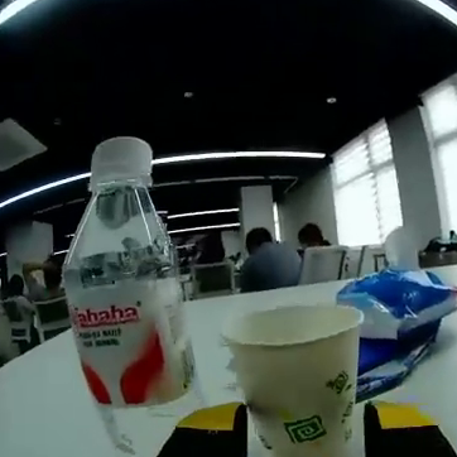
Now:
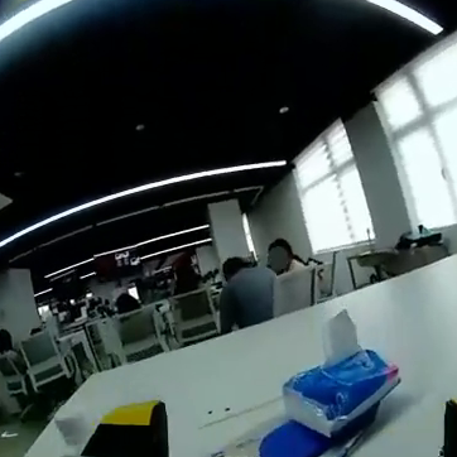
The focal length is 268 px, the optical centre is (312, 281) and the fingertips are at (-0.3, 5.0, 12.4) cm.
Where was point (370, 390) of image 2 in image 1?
[435, 299]
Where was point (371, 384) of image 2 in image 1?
[436, 293]
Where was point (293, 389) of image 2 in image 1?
[351, 293]
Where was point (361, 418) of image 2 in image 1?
[426, 328]
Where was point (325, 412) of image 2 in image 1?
[391, 311]
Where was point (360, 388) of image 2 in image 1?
[425, 292]
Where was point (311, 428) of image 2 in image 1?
[372, 337]
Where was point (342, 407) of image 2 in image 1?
[410, 307]
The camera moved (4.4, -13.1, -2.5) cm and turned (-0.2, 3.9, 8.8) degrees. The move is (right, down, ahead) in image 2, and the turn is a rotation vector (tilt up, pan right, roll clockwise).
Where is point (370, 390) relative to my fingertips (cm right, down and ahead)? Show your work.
Same point in image 1: (435, 299)
Lens distortion: too large to triangulate
Depth by eye: about 29.7 cm
Right of the camera: about 6.9 cm
Down from the camera: about 13.0 cm
From the fingertips = (right, down, depth) - fingertips = (6.9, 13.0, 29.7) - (-0.3, 5.0, 12.4) = (7.2, 8.0, 17.3) cm
Is that point where the fingertips would close? no
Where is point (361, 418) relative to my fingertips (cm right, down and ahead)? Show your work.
Same point in image 1: (426, 328)
Lens distortion: too large to triangulate
Depth by eye: about 29.2 cm
Right of the camera: about 5.9 cm
Down from the camera: about 16.6 cm
From the fingertips = (right, down, depth) - fingertips = (5.9, 16.6, 29.2) - (-0.3, 5.0, 12.4) = (6.2, 11.6, 16.8) cm
Is that point where the fingertips would close? no
